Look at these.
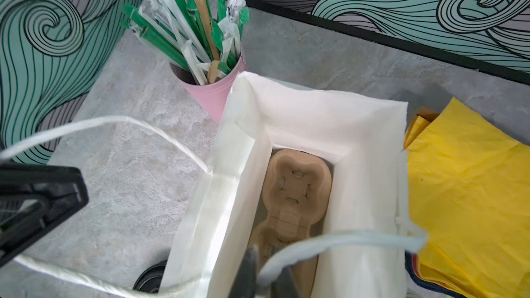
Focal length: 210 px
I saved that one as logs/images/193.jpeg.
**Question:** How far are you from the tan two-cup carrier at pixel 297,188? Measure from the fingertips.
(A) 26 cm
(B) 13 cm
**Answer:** A

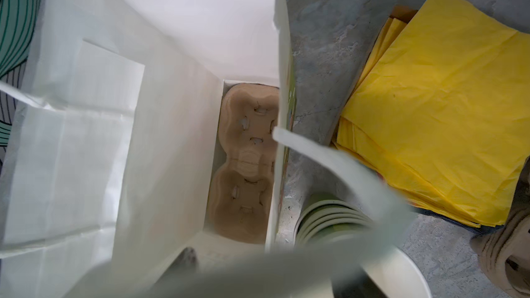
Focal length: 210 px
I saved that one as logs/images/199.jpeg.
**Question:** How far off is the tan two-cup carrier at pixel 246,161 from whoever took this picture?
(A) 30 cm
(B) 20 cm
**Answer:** A

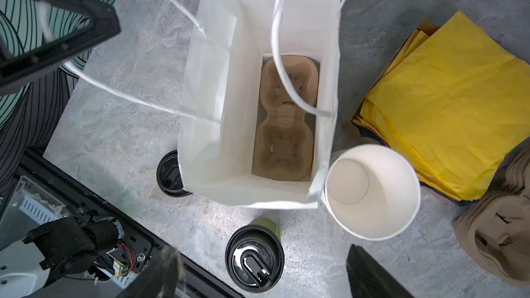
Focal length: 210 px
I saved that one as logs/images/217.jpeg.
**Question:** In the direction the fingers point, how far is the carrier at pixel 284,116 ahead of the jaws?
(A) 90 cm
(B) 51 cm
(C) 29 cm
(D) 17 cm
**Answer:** C

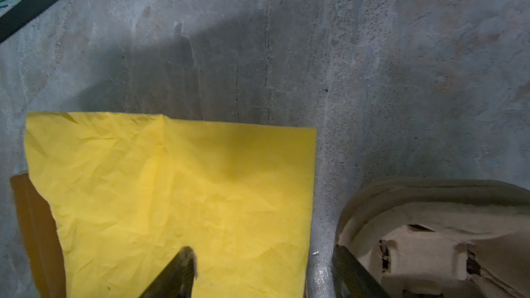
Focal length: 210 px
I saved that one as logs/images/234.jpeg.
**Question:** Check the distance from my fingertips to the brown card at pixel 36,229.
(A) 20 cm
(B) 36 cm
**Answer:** A

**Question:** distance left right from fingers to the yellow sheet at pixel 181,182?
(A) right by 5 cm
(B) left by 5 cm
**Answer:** B

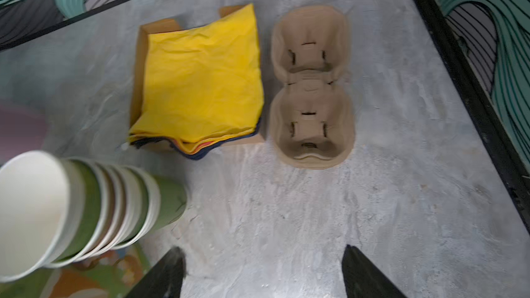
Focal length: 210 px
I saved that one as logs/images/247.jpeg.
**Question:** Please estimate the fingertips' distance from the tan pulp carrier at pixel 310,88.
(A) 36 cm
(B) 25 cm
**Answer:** B

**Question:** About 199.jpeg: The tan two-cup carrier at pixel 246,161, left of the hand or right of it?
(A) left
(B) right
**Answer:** A

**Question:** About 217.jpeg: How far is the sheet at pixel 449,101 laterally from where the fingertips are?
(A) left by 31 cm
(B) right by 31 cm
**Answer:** B

